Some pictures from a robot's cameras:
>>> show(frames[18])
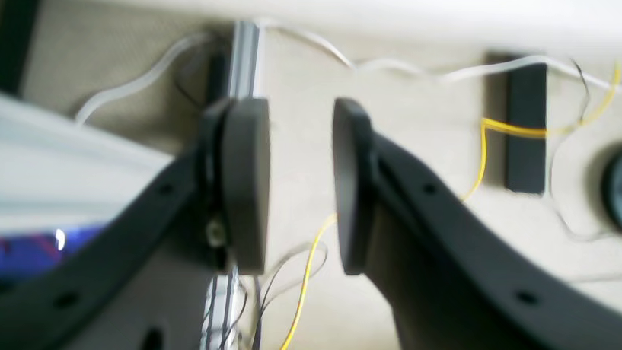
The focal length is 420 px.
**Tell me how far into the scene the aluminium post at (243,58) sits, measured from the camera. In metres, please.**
0.850 meters from the camera.

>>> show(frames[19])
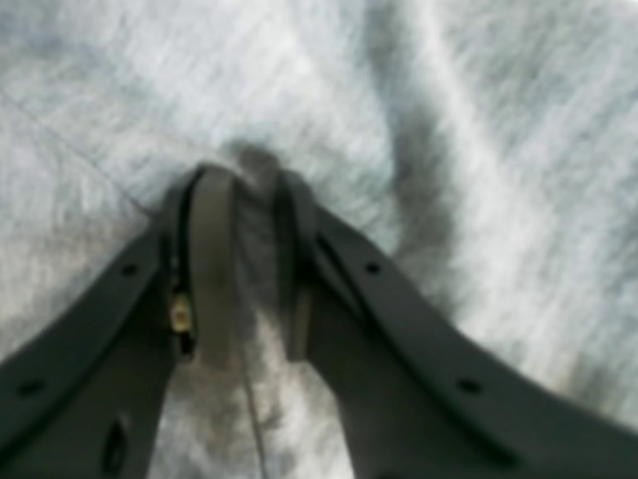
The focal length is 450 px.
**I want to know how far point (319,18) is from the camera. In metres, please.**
About 0.108 meters from the camera.

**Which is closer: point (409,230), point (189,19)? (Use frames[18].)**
It's point (409,230).

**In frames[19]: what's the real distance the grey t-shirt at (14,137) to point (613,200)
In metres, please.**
They're about 0.146 meters apart.

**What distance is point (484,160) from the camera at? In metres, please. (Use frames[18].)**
0.928 meters.

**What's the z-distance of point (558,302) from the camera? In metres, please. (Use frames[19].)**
0.116 meters.

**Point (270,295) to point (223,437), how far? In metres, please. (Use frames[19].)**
Best guess: 0.036 meters.

